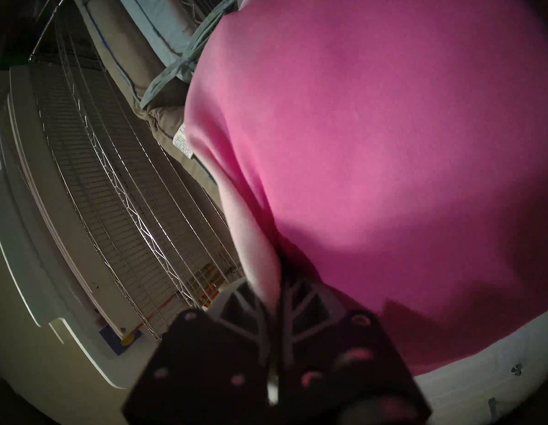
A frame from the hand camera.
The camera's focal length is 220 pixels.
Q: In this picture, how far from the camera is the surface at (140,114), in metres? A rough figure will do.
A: Around 0.46 metres.
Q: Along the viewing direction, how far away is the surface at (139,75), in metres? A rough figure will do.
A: Around 0.43 metres.
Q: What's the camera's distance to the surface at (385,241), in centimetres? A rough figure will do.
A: Around 9 centimetres.
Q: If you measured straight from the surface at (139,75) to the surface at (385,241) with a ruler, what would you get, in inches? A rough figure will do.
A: Around 22 inches.
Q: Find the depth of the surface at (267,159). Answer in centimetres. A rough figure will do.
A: Around 10 centimetres.
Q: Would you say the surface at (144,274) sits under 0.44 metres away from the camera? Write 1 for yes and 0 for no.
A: 0
